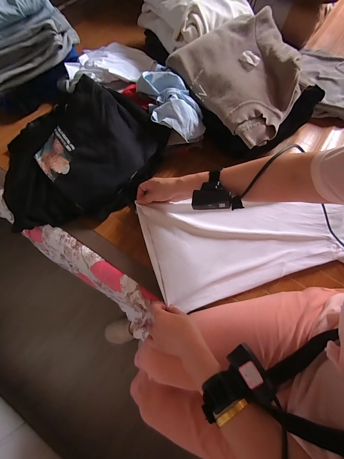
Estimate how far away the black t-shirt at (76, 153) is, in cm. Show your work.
Opposite edges: (135, 102), (15, 231)
Physical size ~ 44.3 cm
Size in the image = sqrt((135 - 15)**2 + (231 - 102)**2) = 176 px
Focal length ~ 200 px
Distance from the camera = focal length * physical size / size in the image = 200 * 44.3 / 176 = 50.3 cm
